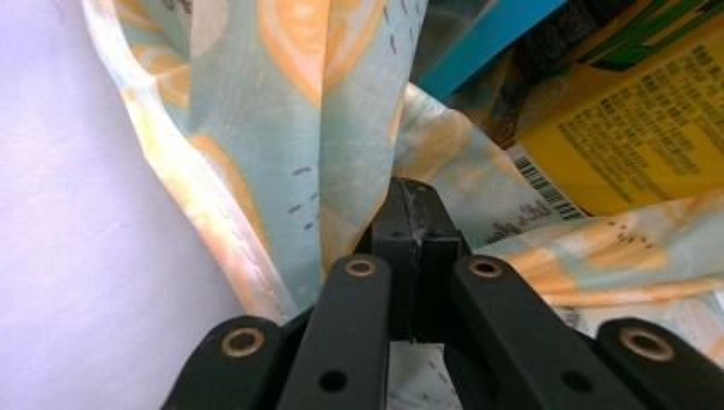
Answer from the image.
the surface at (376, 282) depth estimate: 7 cm
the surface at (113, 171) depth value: 9 cm
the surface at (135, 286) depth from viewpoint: 8 cm
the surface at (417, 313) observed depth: 8 cm
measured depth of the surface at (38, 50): 9 cm
